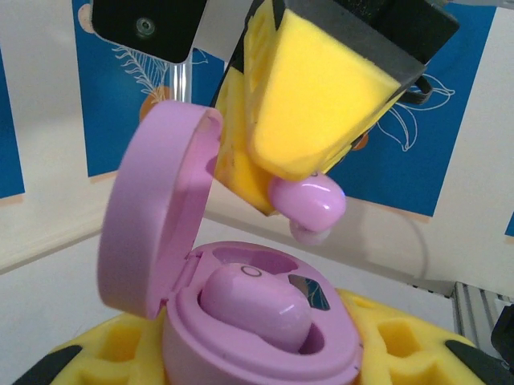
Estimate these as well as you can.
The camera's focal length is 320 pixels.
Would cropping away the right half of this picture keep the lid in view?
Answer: Yes.
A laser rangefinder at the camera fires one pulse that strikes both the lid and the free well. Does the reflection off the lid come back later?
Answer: No.
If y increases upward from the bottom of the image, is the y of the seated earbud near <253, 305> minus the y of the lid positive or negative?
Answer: Negative.
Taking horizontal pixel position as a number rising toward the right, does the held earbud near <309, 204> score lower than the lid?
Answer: No.
